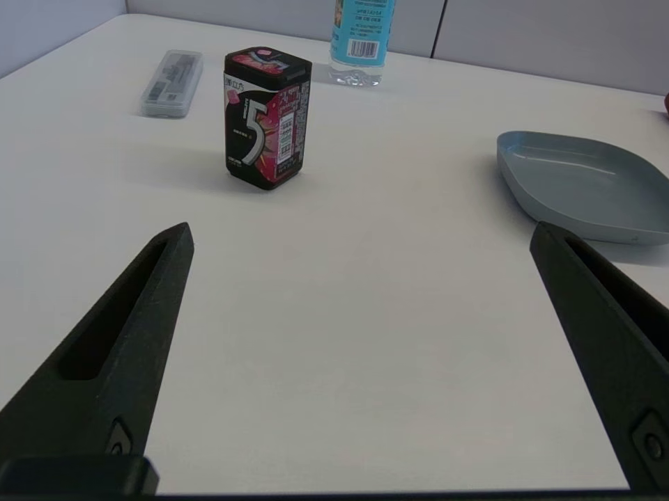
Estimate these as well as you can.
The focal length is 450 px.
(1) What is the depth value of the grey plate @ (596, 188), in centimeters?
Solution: Roughly 36.9 cm from the viewpoint.
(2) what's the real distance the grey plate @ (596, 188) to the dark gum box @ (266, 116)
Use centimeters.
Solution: Approximately 27.6 cm.
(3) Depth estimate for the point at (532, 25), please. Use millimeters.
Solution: Its depth is about 567 mm.
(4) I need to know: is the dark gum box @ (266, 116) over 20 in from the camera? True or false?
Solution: False.
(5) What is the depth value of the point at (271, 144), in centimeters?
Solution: The camera is 28.6 cm from the point at (271, 144).
